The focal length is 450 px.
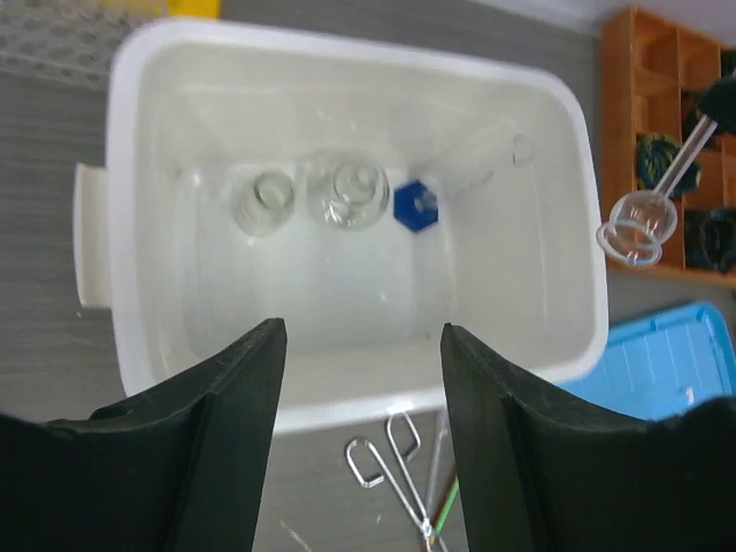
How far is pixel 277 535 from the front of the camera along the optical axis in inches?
16.06

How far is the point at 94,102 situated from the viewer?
386mm

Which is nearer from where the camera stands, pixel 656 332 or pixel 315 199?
pixel 315 199

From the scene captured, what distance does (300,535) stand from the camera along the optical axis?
415mm

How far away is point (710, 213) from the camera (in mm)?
561

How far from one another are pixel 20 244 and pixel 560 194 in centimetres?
43.6

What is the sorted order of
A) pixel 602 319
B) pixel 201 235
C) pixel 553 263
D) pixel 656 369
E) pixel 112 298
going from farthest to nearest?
1. pixel 656 369
2. pixel 201 235
3. pixel 553 263
4. pixel 602 319
5. pixel 112 298

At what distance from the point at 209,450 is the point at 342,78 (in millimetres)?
278

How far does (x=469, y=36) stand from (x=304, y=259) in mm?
345

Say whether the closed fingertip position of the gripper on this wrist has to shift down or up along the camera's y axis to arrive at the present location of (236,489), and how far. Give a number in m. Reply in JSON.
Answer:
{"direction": "down", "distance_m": 0.028}

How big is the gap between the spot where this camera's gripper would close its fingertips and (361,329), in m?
0.308

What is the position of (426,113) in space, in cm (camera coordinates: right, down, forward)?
(4.7, -13.3, 36.3)

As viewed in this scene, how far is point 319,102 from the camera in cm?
33.0

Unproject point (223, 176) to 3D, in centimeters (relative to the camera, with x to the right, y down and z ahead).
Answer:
(-13.5, -9.5, 42.0)

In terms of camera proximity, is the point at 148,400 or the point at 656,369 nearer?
the point at 148,400

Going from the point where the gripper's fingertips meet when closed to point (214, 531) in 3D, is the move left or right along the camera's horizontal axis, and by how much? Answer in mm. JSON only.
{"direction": "left", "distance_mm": 27}

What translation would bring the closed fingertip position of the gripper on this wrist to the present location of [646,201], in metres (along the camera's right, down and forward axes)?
(0.144, -0.056, 0.078)

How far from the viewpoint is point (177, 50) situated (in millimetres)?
248

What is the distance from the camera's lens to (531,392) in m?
0.087

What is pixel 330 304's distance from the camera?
44.6 centimetres

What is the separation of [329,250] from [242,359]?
1.144ft

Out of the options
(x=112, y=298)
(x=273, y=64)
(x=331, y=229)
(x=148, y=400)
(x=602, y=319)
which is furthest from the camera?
(x=331, y=229)

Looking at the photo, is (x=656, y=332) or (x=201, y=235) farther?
(x=656, y=332)

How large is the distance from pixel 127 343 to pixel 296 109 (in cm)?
20.7

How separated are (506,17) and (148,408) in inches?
25.17

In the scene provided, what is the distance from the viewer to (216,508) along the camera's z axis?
0.276 feet

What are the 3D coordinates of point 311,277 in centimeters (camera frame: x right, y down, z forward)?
(-5.6, -0.1, 44.2)
